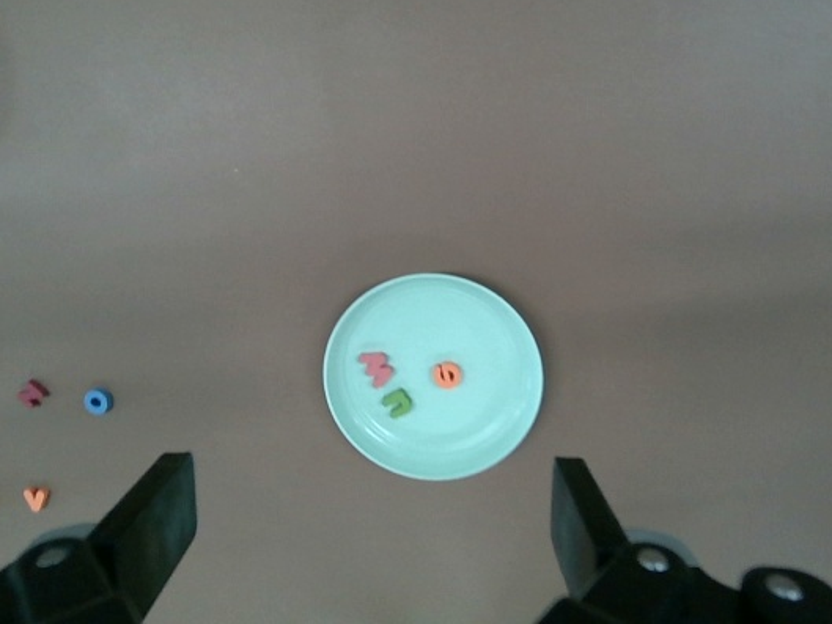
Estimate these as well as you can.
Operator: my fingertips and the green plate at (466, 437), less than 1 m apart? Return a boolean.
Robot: true
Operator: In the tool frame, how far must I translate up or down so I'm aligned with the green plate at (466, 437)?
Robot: 0.164 m down
